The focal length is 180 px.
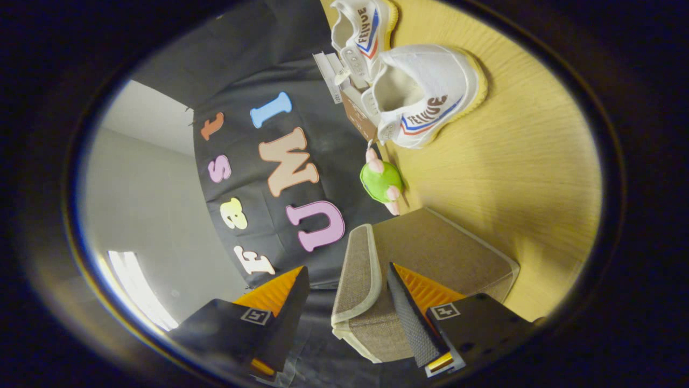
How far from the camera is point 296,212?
1010 millimetres

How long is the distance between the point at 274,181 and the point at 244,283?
3.765ft

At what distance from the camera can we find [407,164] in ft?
1.313

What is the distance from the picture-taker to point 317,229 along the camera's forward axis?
3.348ft

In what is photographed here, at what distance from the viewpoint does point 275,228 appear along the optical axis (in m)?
1.045

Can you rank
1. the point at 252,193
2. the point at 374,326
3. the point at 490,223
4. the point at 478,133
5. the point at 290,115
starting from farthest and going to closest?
1. the point at 252,193
2. the point at 290,115
3. the point at 490,223
4. the point at 478,133
5. the point at 374,326

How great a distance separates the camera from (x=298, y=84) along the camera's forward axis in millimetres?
815

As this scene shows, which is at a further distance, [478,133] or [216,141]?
[216,141]

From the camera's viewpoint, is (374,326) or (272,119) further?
(272,119)

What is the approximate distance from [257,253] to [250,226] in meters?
0.238

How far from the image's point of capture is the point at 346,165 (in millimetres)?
936

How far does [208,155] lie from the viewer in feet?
3.205

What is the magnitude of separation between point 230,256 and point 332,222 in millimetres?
976

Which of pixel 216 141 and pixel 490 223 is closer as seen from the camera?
pixel 490 223

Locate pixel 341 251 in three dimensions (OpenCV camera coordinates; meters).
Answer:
(-0.040, 0.354, 1.028)

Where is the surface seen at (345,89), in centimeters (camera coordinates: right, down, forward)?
(-0.7, -39.3, 43.9)

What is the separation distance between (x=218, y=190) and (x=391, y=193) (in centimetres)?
120.3

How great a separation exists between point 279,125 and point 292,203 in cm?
54.9

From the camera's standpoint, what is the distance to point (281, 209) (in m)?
1.015

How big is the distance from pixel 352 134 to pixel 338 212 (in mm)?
501

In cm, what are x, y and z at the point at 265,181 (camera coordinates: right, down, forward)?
(-50.6, -13.3, 98.7)

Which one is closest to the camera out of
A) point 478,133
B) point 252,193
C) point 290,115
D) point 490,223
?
point 478,133

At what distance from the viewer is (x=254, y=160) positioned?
963 millimetres
